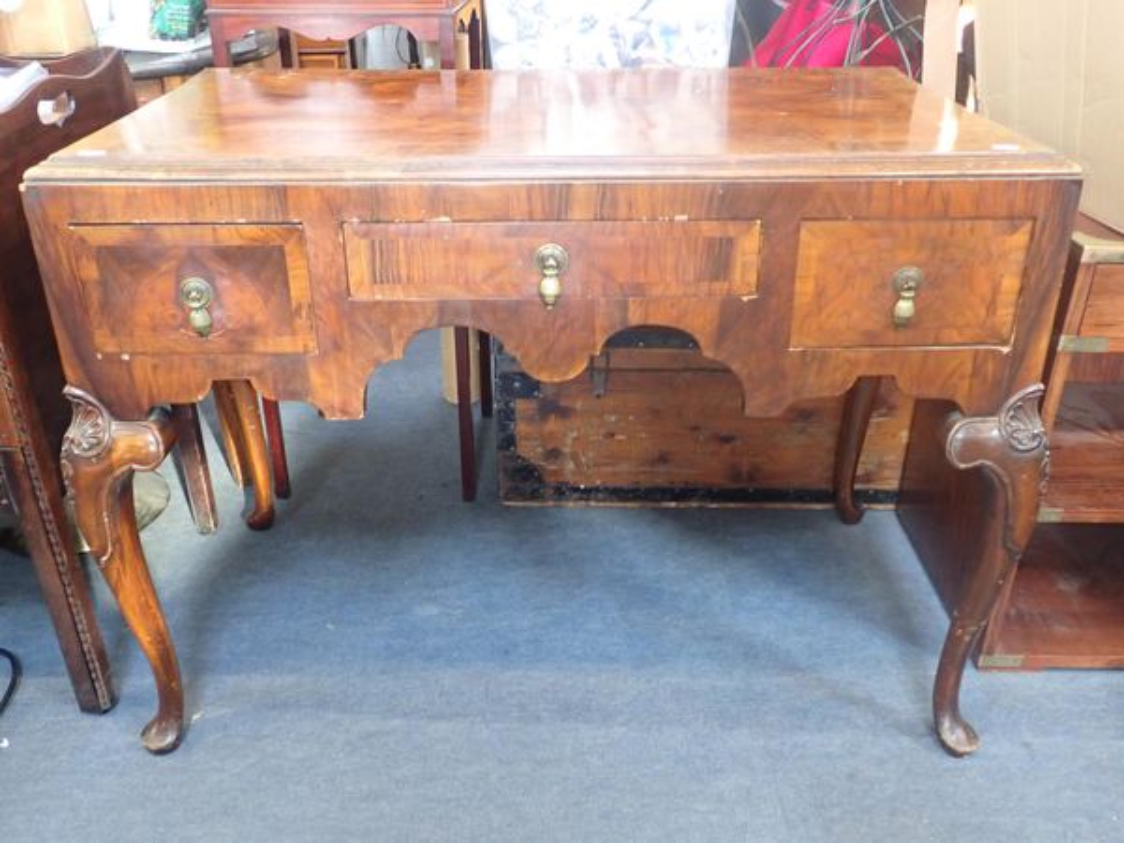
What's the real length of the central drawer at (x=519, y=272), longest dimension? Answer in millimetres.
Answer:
412
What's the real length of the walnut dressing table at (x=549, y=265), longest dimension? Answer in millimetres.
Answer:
1023
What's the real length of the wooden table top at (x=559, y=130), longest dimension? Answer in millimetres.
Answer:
1107
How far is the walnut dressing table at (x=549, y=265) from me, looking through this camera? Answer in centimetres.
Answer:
154.7
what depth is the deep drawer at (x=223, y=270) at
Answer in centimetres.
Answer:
156.1
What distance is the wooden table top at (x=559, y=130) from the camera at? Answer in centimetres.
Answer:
165.7
